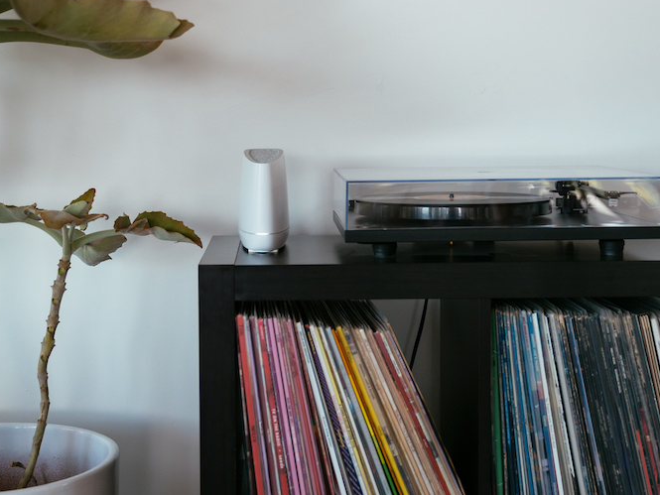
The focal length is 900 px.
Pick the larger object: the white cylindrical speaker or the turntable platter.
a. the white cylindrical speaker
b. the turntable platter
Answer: b.
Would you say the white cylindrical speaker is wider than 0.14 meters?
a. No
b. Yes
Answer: a.
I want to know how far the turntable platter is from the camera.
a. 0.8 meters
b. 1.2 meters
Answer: b.
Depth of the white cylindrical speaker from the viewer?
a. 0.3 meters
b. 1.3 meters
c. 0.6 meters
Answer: b.
